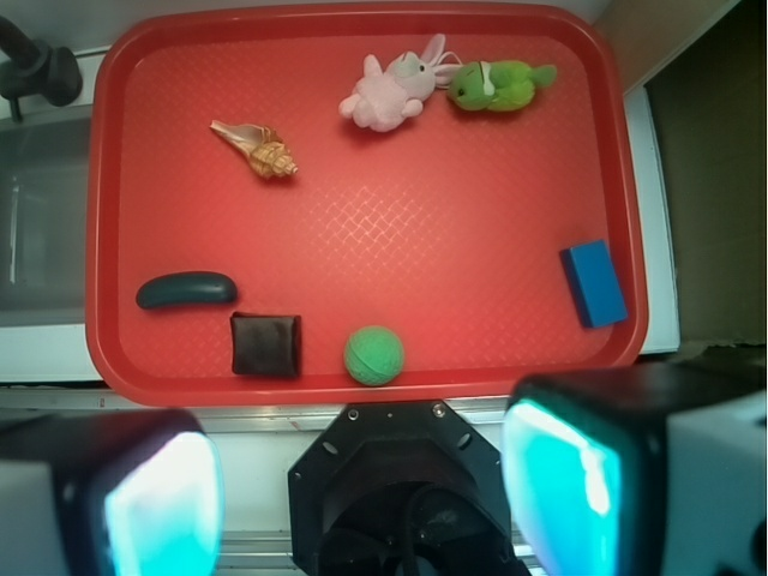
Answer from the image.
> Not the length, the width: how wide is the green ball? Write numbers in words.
four centimetres
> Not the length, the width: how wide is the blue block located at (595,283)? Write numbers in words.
three centimetres
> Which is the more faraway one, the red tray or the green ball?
the red tray
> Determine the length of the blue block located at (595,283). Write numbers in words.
six centimetres
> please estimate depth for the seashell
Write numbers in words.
twenty-seven centimetres
